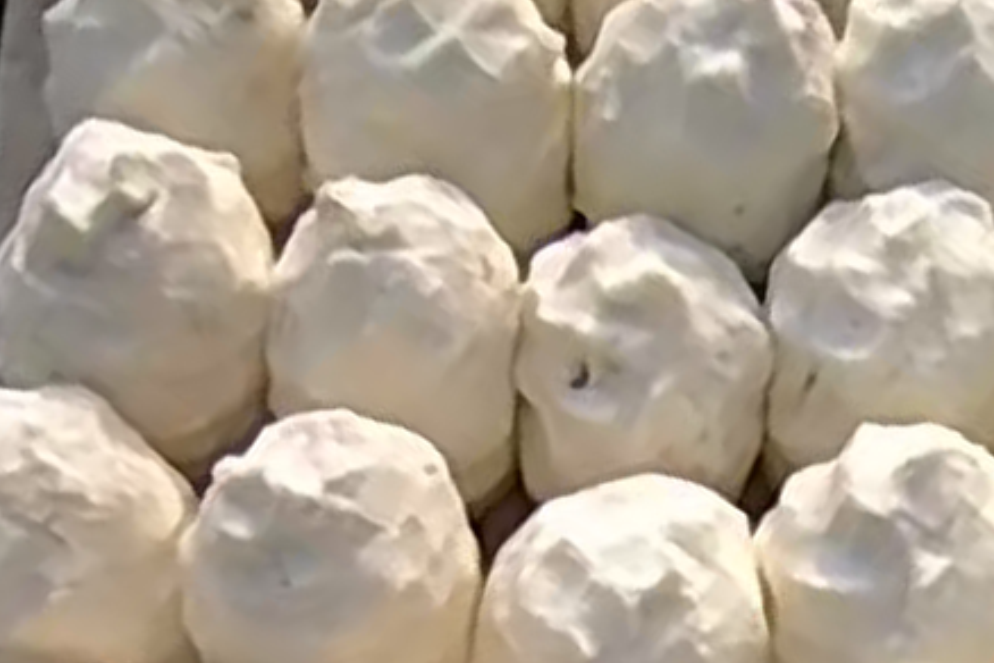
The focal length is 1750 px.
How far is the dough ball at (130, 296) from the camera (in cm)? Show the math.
Edges: (170, 138), (170, 461)
Physical size: about 9.5 cm
Size in pixels = 461 - 138 = 323 px
Depth = focal length * physical size / size in pixels = 1750 * 9.5 / 323 = 51.5 cm
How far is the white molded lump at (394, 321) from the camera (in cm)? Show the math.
Edges: (463, 193), (466, 500)
Physical size: about 9.1 cm
Size in pixels = sqrt((466 - 463)^2 + (500 - 193)^2) = 307 px
Depth = focal length * physical size / size in pixels = 1750 * 9.1 / 307 = 51.9 cm
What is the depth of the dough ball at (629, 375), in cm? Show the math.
Edges: (643, 215), (643, 473)
Physical size: about 7.7 cm
Size in pixels = 473 - 215 = 258 px
Depth = focal length * physical size / size in pixels = 1750 * 7.7 / 258 = 52.2 cm
